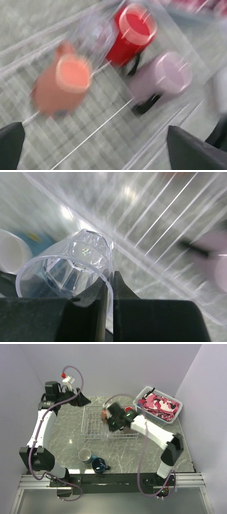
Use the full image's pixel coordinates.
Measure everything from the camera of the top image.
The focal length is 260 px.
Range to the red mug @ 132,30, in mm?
I'd say 452 millimeters.
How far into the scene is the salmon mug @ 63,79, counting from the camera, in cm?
Around 33.7 centimeters.
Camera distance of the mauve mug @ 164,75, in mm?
It's 448 millimeters away.
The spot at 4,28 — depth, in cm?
About 48.4 centimeters.
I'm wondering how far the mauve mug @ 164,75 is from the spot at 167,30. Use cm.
Best guess: 28.8 centimeters.
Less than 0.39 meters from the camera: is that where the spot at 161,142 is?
Nope
